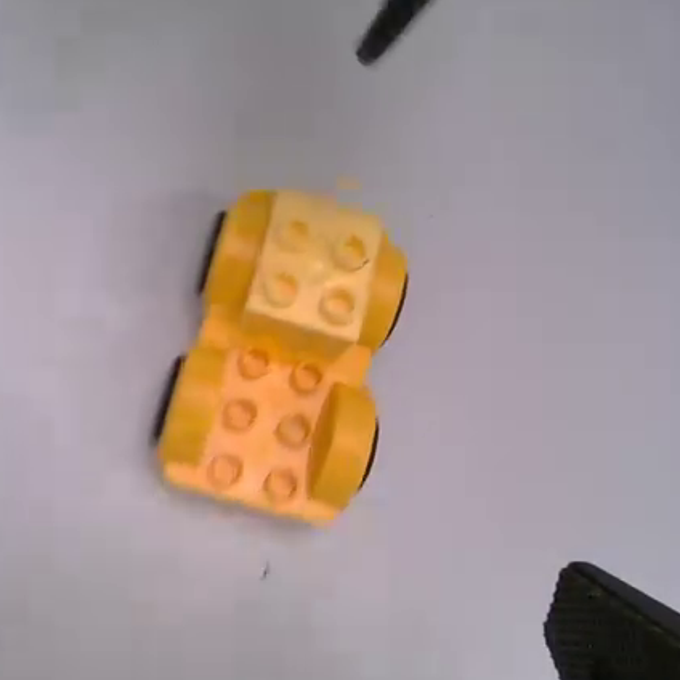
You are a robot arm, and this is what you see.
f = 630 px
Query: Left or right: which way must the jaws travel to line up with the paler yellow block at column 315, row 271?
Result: Right.
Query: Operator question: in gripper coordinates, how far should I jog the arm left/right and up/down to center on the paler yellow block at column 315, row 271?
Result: Right by 1.7 cm, up by 2.5 cm.
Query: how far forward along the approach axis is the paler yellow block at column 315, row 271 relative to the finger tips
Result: 8.9 cm.
